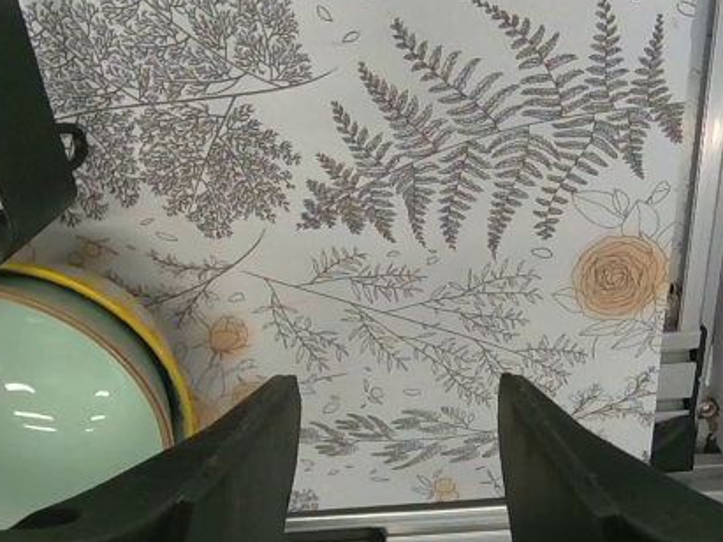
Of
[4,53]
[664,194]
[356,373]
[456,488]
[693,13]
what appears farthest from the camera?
[456,488]

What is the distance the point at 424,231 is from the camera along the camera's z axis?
0.287 meters

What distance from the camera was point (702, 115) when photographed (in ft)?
0.935

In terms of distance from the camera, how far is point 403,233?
11.35 inches

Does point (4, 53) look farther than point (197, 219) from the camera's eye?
No

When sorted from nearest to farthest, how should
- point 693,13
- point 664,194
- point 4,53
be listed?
point 4,53, point 693,13, point 664,194

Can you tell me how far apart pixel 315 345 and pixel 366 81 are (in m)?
0.119

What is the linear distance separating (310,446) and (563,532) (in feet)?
0.872

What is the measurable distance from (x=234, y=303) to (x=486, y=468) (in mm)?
150

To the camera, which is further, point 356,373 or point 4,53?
point 356,373

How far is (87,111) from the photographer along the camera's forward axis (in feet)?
0.894

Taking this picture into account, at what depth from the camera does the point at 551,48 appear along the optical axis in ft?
0.830

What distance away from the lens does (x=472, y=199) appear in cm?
28.0

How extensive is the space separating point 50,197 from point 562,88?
18.8 centimetres

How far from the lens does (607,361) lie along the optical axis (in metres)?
0.310

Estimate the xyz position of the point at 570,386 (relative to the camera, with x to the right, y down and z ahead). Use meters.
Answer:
(0.098, 0.054, 0.317)

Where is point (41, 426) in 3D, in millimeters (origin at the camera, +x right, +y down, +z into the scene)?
(-132, 64, 289)

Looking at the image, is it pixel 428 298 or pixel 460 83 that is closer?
pixel 460 83

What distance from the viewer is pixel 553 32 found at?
9.88 inches

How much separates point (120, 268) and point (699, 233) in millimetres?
257

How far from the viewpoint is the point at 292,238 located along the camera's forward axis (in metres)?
0.291

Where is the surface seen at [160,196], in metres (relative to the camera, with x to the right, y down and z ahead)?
(-0.081, -0.030, 0.286)

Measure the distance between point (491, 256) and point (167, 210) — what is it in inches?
5.32
